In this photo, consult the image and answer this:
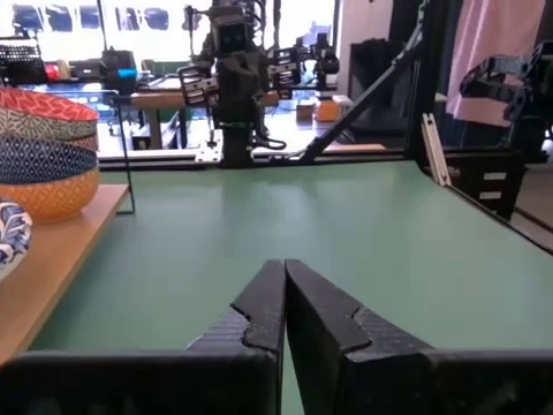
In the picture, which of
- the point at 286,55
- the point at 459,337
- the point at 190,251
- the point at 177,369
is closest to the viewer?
the point at 177,369

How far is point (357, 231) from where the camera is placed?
51.9 cm

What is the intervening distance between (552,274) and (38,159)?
1.881 feet

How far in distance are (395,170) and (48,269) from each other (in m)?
0.643

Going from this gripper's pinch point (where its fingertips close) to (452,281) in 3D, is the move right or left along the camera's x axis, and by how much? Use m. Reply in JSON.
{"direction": "right", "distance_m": 0.186}

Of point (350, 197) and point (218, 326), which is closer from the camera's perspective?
point (218, 326)

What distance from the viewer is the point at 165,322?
338mm

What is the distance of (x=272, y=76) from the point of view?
596 millimetres

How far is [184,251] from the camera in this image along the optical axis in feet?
1.503

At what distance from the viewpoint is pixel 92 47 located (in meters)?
3.728

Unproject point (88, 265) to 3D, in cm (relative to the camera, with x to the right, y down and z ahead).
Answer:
(-22.1, 6.8, 42.0)

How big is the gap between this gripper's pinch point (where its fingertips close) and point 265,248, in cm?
36.4

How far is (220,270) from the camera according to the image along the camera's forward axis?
42.2cm

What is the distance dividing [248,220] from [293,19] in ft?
14.498

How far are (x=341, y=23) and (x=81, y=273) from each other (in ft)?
14.315

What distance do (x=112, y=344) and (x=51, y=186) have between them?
198 mm

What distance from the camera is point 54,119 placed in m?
0.378

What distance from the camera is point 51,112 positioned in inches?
17.57

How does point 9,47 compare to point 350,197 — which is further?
point 9,47

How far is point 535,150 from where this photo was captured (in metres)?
0.845

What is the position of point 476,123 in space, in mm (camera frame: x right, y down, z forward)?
(1793, -752, 3494)

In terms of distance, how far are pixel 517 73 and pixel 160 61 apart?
3.564 metres

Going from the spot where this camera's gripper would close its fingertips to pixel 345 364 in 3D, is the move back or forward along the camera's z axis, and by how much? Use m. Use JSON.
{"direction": "back", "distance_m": 0.052}

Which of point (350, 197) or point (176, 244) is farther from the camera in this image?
point (350, 197)

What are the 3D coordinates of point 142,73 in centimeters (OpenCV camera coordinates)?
(-130.7, -130.5, 353.6)

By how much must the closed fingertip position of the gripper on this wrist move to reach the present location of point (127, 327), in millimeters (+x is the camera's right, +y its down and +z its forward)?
(-138, 90, 219)

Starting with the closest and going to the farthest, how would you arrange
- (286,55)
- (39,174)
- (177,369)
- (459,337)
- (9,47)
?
(177,369)
(459,337)
(39,174)
(286,55)
(9,47)
